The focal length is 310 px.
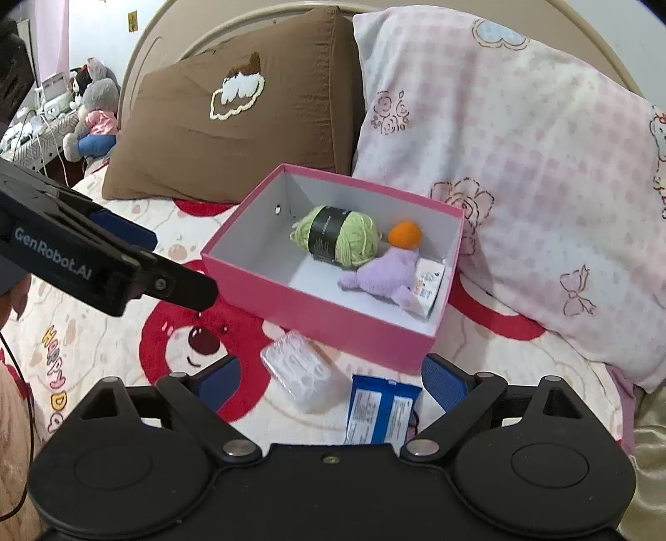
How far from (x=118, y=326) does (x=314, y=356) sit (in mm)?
321

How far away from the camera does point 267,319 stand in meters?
0.414

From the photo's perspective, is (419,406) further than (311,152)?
No

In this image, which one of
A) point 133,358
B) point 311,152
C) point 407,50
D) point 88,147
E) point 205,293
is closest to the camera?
point 205,293

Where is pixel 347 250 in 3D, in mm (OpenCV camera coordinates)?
(23, -52, 422)

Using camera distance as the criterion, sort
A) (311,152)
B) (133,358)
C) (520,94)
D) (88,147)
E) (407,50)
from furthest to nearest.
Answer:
(88,147), (311,152), (133,358), (407,50), (520,94)

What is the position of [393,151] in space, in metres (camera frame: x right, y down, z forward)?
(0.092, -0.201, 0.418)

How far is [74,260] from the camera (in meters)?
0.078

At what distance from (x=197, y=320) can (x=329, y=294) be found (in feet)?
0.645

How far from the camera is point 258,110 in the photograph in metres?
0.450

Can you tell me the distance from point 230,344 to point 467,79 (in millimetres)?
473

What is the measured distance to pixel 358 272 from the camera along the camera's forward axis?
43.1cm

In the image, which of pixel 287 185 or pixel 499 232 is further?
pixel 287 185

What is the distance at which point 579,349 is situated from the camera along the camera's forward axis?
35.0cm

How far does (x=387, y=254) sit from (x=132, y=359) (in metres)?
0.402

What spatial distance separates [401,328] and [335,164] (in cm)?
31.4

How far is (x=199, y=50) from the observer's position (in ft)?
1.755

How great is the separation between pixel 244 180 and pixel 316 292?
10.01 inches

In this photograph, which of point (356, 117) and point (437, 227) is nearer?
point (437, 227)

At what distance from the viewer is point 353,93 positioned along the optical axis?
1.459 feet

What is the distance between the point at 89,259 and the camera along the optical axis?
0.082 metres

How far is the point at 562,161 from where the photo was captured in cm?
28.4

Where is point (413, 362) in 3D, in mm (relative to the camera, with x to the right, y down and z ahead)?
(94, 83, 335)
